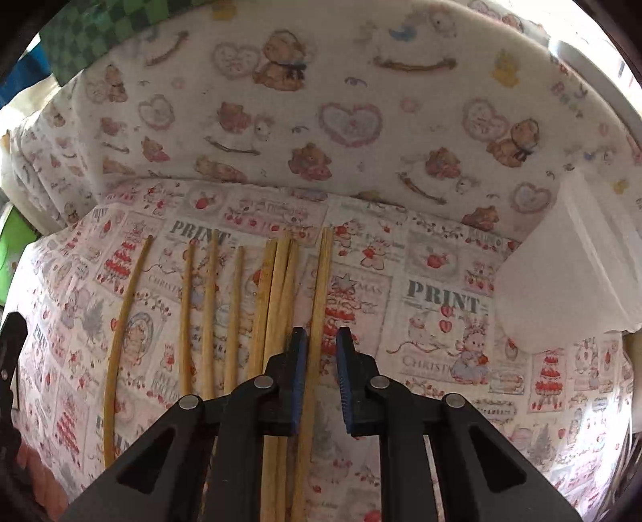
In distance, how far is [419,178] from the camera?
0.463ft

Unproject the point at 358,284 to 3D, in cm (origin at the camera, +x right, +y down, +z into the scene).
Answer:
(2.2, 0.8, 14.6)

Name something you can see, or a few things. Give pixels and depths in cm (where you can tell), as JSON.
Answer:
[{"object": "white plastic cup", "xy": [562, 273]}, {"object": "printed tablecloth", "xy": [441, 321], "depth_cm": 13.6}]

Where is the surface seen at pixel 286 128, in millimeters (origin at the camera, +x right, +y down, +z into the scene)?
(-21, -85, 128)

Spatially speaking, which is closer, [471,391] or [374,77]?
[374,77]

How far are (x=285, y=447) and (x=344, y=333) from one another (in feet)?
0.226

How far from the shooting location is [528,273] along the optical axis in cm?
11.0

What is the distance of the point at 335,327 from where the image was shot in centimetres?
13.5

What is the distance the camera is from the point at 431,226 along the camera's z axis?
0.164 meters

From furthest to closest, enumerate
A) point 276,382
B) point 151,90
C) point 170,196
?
point 170,196
point 151,90
point 276,382

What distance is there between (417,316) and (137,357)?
0.181 meters

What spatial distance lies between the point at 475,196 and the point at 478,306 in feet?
0.243

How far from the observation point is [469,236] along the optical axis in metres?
0.161

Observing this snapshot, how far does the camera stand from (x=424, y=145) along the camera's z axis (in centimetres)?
11.8

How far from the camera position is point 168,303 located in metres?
0.138

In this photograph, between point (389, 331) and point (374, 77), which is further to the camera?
point (389, 331)

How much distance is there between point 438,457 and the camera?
0.052 meters

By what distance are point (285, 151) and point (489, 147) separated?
0.413 ft
